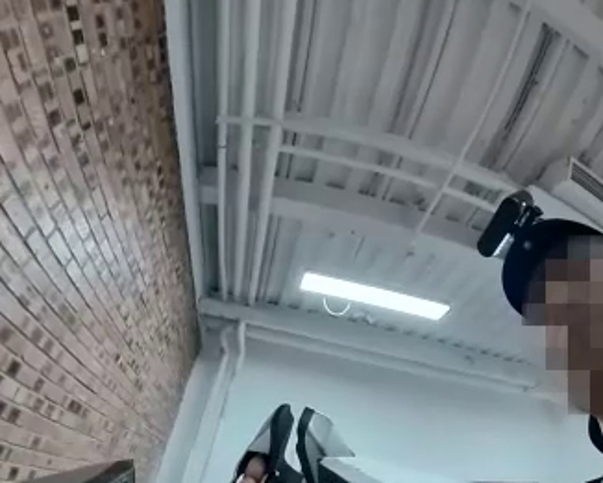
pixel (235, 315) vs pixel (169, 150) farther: pixel (235, 315)
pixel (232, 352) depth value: 280 cm
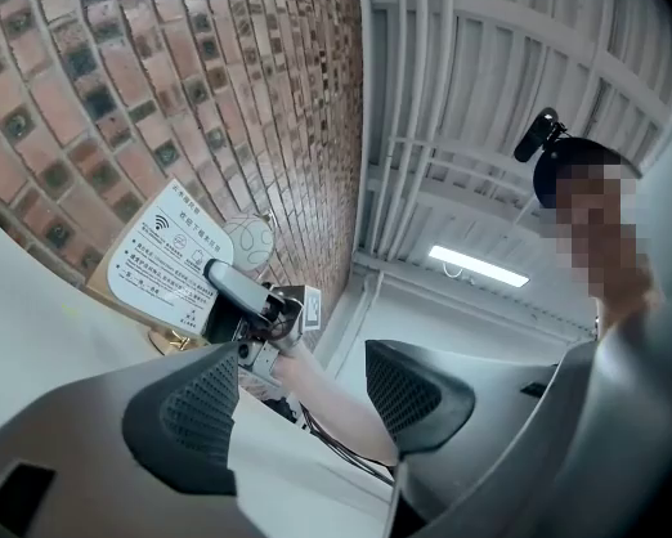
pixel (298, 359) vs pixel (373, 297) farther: pixel (373, 297)
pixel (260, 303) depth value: 21 cm
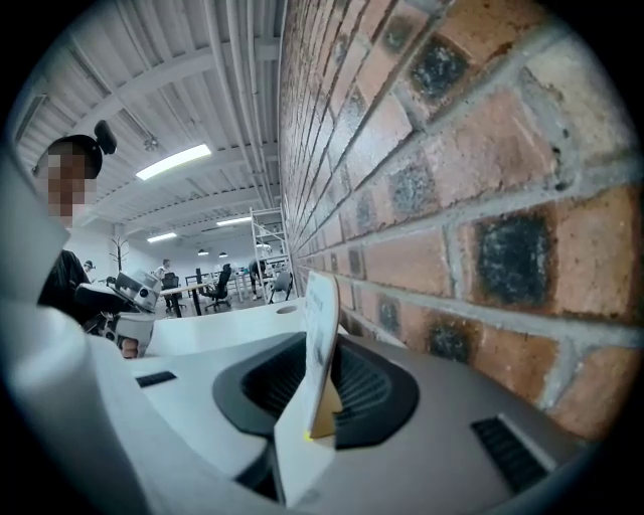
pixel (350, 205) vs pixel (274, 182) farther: pixel (274, 182)
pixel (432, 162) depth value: 8 cm
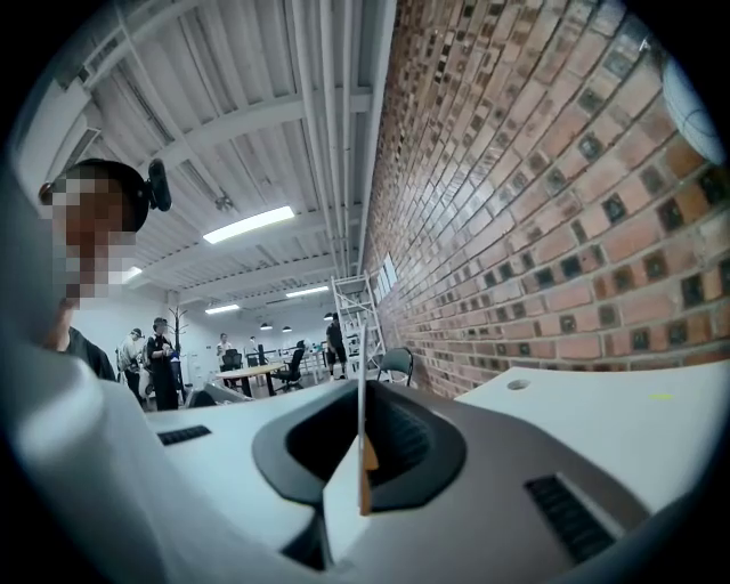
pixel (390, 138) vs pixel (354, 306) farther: pixel (354, 306)
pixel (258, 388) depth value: 379 cm
